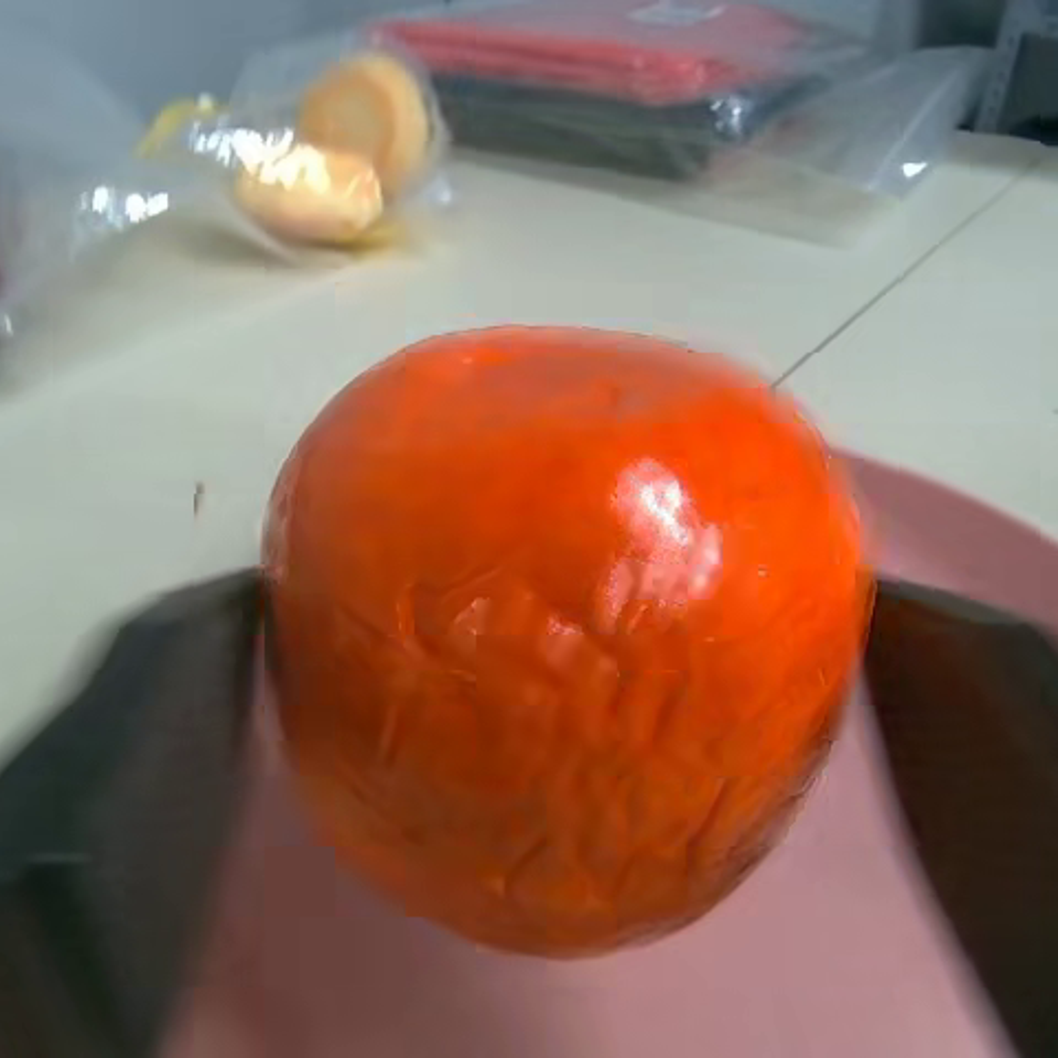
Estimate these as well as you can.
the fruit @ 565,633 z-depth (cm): 7.4
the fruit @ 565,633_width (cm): 6.0
